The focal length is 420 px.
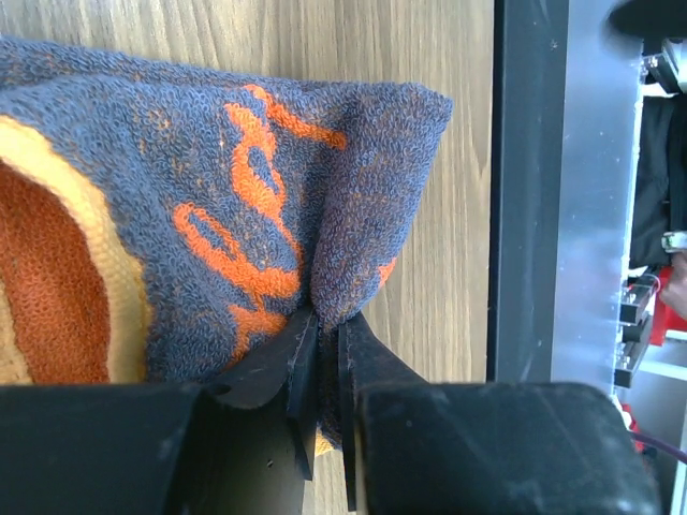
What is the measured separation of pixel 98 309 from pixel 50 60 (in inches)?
2.02

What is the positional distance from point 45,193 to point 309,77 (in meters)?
0.094

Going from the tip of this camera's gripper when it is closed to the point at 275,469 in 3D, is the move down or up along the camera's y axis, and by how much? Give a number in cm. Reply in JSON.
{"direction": "down", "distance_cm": 2.4}

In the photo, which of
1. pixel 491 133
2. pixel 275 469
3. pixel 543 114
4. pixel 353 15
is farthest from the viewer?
pixel 543 114

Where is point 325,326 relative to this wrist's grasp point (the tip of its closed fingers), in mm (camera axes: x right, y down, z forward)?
(0, 3, -23)

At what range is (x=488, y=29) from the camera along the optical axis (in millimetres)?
244

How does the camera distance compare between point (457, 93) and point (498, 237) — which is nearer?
point (457, 93)

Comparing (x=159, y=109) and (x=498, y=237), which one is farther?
(x=498, y=237)

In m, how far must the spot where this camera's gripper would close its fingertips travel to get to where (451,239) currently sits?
0.110

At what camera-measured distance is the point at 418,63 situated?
19.3cm

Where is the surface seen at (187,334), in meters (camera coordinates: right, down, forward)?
(-0.038, 0.017, 0.099)

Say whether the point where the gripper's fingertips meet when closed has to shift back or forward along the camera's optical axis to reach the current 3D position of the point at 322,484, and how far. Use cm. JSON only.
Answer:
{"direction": "forward", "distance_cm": 2.1}

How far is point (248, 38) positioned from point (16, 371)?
0.105 m

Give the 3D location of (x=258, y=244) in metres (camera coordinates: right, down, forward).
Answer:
(-0.025, -0.005, 0.118)

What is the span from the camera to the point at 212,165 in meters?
0.106

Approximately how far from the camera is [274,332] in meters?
0.116

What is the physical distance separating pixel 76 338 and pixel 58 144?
0.130ft

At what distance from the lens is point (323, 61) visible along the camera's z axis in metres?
0.149

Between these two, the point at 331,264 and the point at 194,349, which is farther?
the point at 331,264

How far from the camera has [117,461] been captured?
0.034 metres

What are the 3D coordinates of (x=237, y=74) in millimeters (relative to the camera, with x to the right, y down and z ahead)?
(-30, -53, 117)

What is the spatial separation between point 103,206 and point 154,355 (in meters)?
0.035

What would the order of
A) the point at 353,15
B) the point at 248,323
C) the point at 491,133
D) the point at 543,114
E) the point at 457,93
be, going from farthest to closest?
1. the point at 543,114
2. the point at 491,133
3. the point at 457,93
4. the point at 353,15
5. the point at 248,323

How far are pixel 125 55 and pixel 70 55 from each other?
1.1cm

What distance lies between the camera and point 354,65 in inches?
6.34

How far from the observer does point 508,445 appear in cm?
3.1

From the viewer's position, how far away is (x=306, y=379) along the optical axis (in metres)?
0.100
